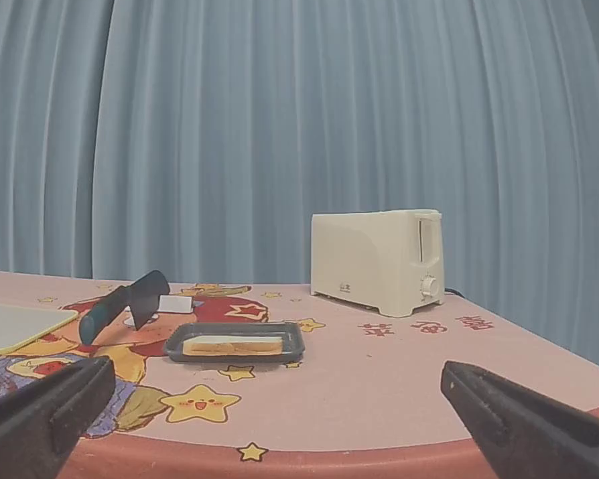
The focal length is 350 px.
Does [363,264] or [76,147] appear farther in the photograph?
[76,147]

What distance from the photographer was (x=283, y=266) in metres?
1.268

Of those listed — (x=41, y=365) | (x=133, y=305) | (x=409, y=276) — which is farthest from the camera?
(x=409, y=276)

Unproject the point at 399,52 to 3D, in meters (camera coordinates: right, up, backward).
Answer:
(0.402, 0.721, -1.215)

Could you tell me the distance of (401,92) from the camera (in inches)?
48.66

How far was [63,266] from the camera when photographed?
1250 mm

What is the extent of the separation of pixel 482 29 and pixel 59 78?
6.011 feet

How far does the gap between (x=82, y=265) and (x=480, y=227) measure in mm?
1565

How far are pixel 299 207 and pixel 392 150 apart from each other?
0.416 meters

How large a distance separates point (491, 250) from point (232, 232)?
995 millimetres

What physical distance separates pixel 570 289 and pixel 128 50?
2.114 m

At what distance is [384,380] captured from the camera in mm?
321

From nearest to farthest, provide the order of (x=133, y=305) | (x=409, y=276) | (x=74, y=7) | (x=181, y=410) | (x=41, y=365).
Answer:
(x=181, y=410) < (x=41, y=365) < (x=133, y=305) < (x=409, y=276) < (x=74, y=7)

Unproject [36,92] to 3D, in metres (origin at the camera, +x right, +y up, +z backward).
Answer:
(-1.180, 0.629, -1.218)

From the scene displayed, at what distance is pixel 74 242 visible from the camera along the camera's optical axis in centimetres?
121.6

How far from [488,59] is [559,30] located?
47.5 centimetres

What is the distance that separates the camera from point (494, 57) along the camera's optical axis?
1215 millimetres

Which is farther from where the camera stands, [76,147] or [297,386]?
[76,147]

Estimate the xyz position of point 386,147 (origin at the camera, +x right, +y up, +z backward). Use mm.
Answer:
(334, 345, -1268)

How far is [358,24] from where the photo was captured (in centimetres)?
121.6

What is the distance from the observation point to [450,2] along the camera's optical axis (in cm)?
120.4

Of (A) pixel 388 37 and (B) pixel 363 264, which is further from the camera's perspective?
(A) pixel 388 37

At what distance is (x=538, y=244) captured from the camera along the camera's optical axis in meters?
1.260
